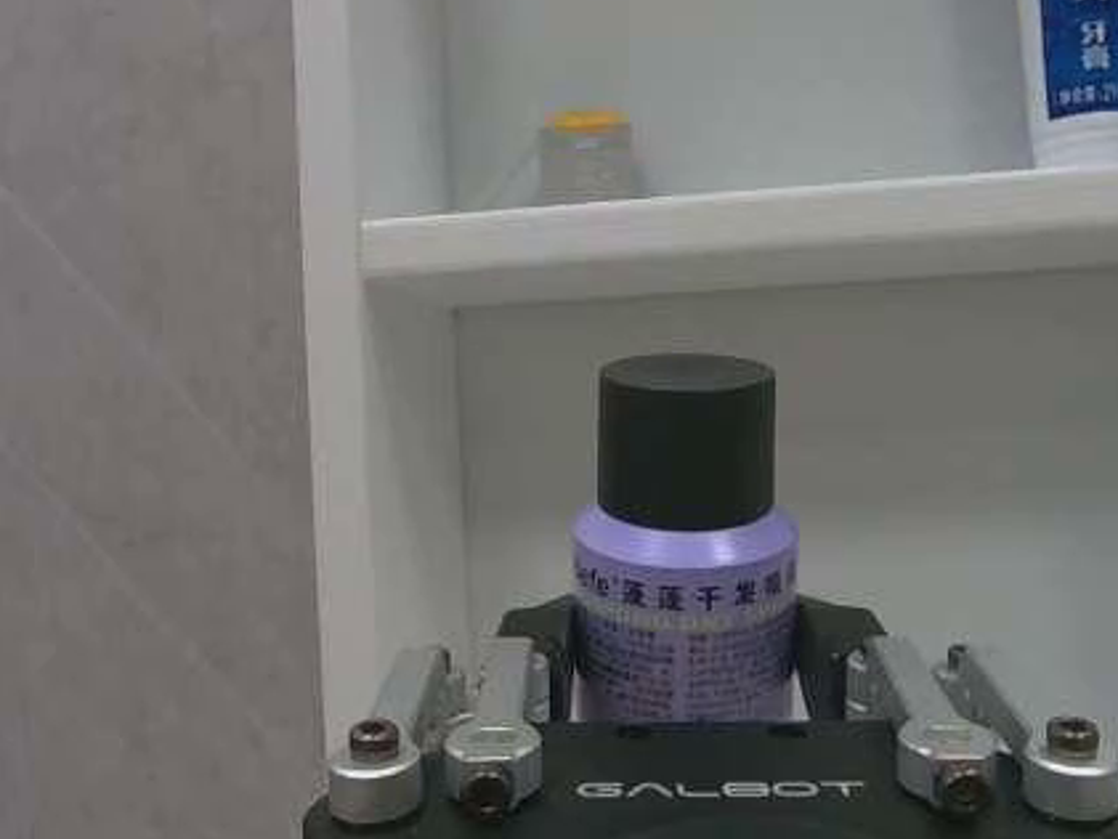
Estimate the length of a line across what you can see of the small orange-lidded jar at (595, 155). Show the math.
Real size ~ 3.4 cm
Opposite edges: (534, 160), (635, 152)
Apparent size = sqrt((635 - 534)**2 + (160 - 152)**2) = 101 px
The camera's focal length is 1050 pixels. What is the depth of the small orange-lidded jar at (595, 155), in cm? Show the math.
Distance = focal length * real size / apparent size = 1050 * 3.4 / 101 = 35.3 cm
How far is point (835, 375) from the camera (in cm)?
38.2
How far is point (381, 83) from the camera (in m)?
0.33
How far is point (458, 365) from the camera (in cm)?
39.7
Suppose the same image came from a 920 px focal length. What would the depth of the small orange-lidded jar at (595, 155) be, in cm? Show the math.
Distance = focal length * real size / apparent size = 920 * 3.4 / 101 = 31.0 cm
